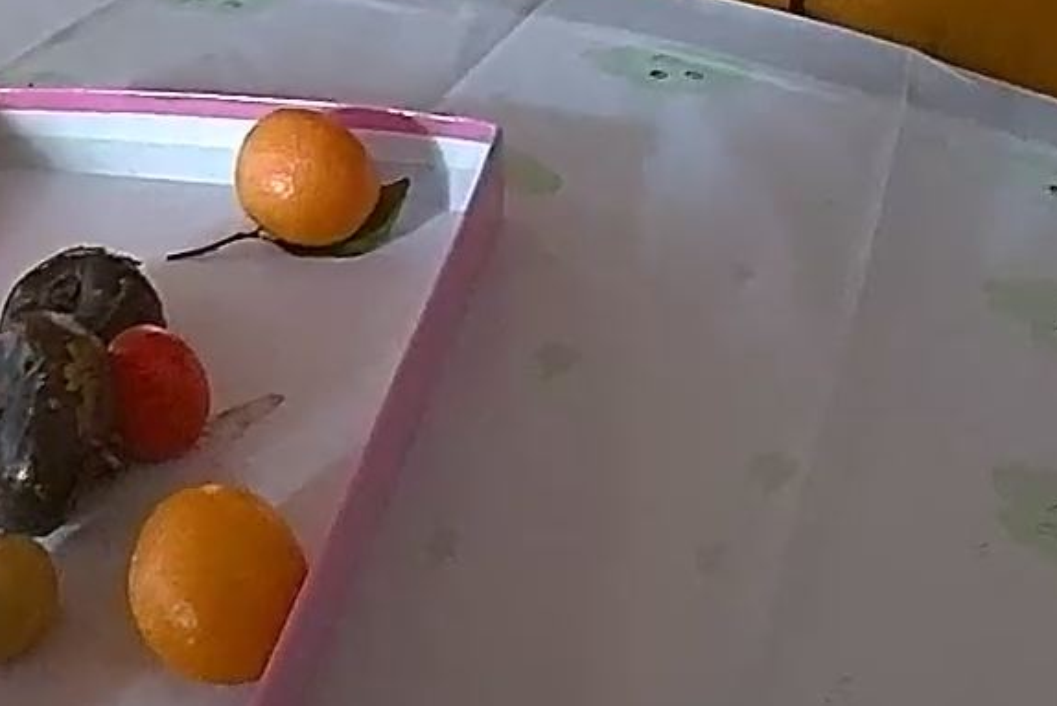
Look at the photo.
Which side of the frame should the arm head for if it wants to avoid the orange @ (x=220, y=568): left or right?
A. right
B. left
A
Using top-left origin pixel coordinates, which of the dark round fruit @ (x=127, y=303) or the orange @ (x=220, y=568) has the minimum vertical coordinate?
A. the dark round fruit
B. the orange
A
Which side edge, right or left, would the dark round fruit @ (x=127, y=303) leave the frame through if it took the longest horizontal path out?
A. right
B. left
A
